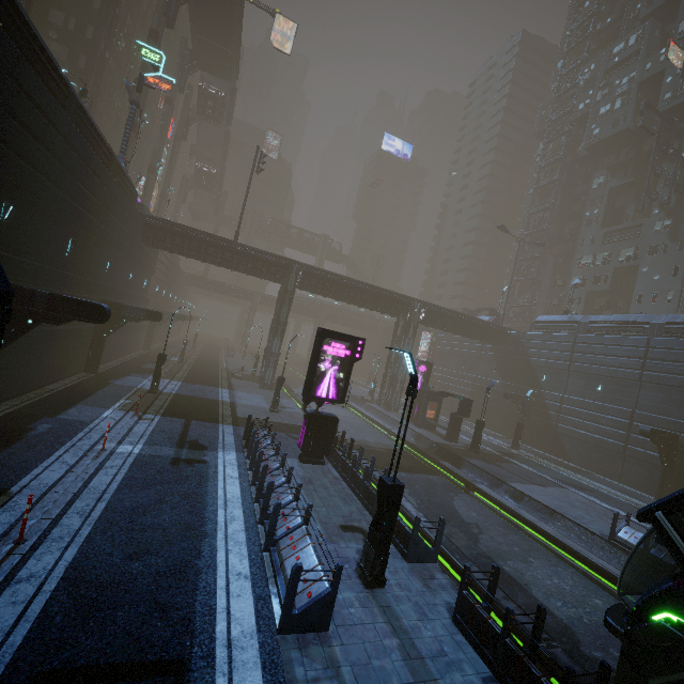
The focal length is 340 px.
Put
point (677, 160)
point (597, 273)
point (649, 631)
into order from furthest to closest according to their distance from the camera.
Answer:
point (597, 273), point (677, 160), point (649, 631)

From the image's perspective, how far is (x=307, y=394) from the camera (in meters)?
15.2

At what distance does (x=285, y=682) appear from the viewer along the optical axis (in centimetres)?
543

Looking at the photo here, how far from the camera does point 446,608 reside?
26.3 ft

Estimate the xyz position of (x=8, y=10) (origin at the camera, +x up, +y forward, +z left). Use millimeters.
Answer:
(9900, 10203, 9964)

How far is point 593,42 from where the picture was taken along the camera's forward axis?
5691cm

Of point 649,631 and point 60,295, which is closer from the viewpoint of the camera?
point 649,631

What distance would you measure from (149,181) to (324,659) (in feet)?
167

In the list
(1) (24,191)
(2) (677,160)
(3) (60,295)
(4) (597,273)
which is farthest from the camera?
(4) (597,273)

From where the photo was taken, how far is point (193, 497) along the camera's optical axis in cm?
1026

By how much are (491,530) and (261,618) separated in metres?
12.6

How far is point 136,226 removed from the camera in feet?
84.7

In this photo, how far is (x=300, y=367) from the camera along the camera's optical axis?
69688 millimetres

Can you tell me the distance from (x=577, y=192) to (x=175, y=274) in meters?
62.2

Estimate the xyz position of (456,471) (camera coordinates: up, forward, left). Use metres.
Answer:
(-7.95, 20.94, -7.03)

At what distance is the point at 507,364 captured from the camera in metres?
40.2

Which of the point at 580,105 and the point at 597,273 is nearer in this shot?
the point at 597,273

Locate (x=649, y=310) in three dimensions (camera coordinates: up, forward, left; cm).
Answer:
(373, 4044, -3633)

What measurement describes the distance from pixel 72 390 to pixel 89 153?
11.8 metres

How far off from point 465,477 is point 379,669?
15820 mm

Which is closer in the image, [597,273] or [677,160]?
[677,160]

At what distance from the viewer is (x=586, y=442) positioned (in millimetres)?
30297

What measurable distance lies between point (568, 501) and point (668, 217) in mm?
41671
